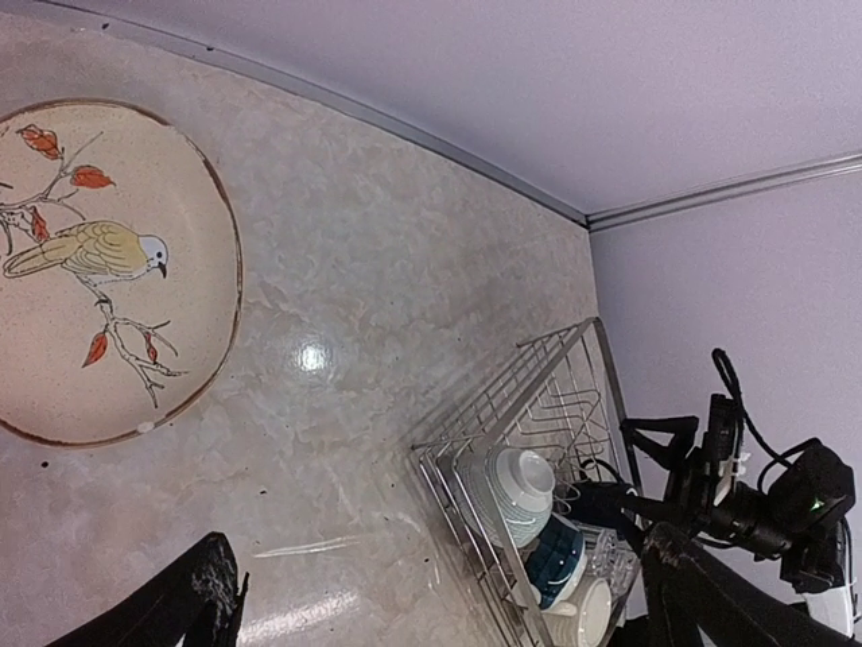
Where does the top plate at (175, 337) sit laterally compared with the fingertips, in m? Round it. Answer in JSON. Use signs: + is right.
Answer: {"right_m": -0.16}
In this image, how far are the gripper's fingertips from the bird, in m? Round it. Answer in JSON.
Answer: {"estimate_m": 0.25}
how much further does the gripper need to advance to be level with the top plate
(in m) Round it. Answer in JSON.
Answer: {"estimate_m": 0.17}
